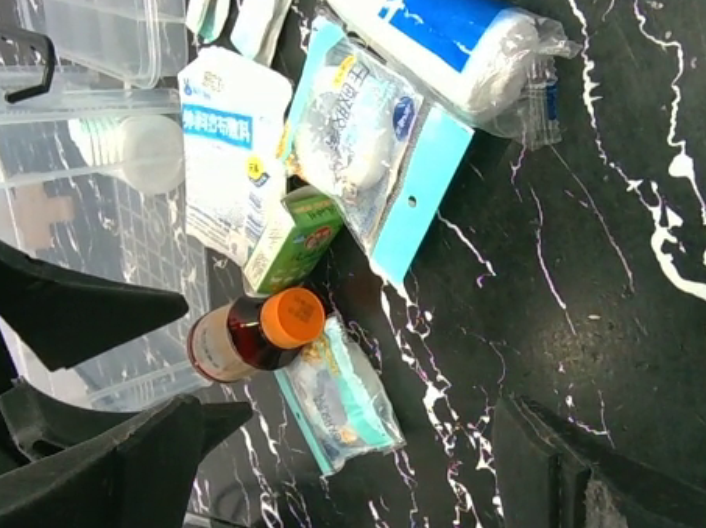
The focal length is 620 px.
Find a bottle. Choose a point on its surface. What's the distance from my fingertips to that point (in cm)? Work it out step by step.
Where the fingertips would meet: at (346, 406), depth ≈ 14.9 cm
Bottle: at (251, 335), depth ≈ 31.4 cm
Ahead = object depth − fingertip depth = 31.4 − 14.9 = 16.5 cm
Right of the fingertips ≈ -5.7 cm
Down from the fingertips ≈ -1.8 cm
Total distance = √(ahead² + right² + down²) = √(16.5² + (-5.7)² + (-1.8)²) = 17.5 cm
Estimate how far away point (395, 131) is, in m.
0.236
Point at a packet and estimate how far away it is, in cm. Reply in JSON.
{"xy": [332, 387], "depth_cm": 31.9}
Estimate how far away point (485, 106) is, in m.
0.194
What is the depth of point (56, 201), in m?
0.325
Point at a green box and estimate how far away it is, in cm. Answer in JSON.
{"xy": [304, 223], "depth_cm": 27.0}
